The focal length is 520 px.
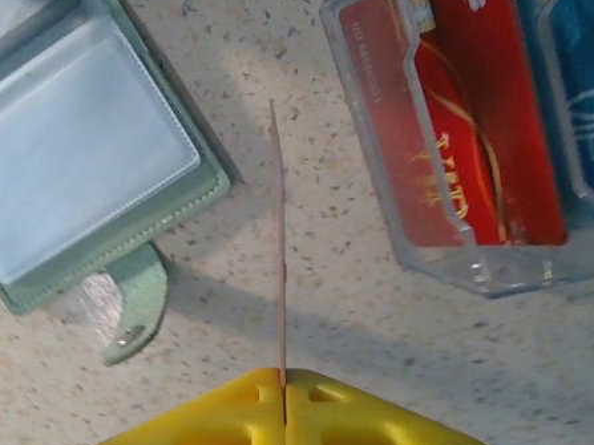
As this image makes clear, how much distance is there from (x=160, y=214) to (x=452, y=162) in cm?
10.6

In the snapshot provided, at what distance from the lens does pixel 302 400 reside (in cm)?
7.8

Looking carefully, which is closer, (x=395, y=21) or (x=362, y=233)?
(x=395, y=21)

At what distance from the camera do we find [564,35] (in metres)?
0.144

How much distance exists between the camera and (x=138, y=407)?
0.222m

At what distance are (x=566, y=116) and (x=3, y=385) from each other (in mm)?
235

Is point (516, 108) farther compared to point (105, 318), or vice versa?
point (105, 318)

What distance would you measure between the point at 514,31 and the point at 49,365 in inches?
8.34

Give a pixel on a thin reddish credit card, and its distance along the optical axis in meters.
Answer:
(278, 238), 0.202 meters

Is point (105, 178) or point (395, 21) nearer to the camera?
point (395, 21)

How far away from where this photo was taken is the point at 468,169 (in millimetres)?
164

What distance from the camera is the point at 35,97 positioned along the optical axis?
0.181 meters

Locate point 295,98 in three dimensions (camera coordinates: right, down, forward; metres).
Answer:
(-0.001, -0.045, 0.189)

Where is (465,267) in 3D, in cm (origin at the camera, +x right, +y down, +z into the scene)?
(5.8, 1.5, 18.2)

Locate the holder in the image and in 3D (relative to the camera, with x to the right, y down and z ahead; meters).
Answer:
(23, 117), at (-0.099, -0.038, 0.182)

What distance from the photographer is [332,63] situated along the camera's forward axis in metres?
0.185

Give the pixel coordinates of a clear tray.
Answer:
(491, 265)

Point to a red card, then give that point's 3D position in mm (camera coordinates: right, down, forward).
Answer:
(449,105), at (47, -36, 159)

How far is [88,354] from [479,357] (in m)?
0.161

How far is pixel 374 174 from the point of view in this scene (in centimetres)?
19.6

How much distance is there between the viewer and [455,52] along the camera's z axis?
0.495ft
